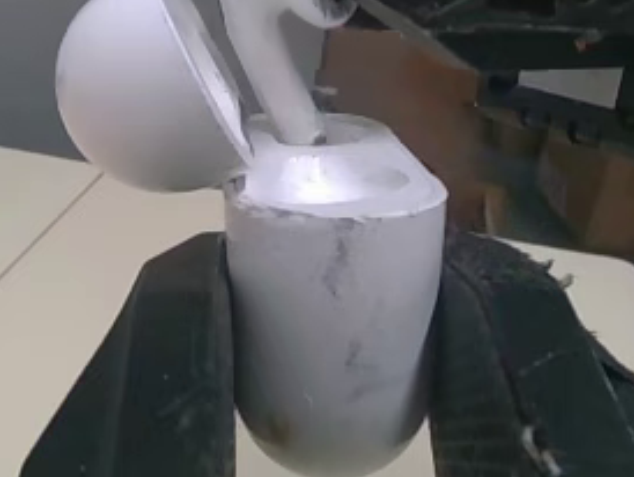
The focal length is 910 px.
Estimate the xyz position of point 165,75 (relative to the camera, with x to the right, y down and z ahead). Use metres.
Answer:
(-0.013, -0.014, 0.076)

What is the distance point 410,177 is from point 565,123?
0.219ft

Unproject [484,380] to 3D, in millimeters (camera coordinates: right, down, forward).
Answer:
(13, 11, 72)

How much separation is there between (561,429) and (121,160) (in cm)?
4.2

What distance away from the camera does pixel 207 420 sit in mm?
66

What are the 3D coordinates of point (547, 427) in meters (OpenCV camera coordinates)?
(0.016, 0.013, 0.065)

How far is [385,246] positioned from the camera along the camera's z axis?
77mm

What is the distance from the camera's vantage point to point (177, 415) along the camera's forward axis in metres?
0.066

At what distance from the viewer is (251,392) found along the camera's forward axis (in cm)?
8.5

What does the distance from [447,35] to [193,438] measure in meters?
0.051

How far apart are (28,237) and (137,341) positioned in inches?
18.91

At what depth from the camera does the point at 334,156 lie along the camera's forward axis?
0.083m

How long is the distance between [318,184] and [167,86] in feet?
0.050

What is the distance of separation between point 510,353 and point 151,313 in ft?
0.096

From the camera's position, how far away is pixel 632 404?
0.225 ft

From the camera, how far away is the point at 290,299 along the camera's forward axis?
79 millimetres

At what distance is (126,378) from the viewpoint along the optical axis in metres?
0.070

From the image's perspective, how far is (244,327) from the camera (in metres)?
0.084
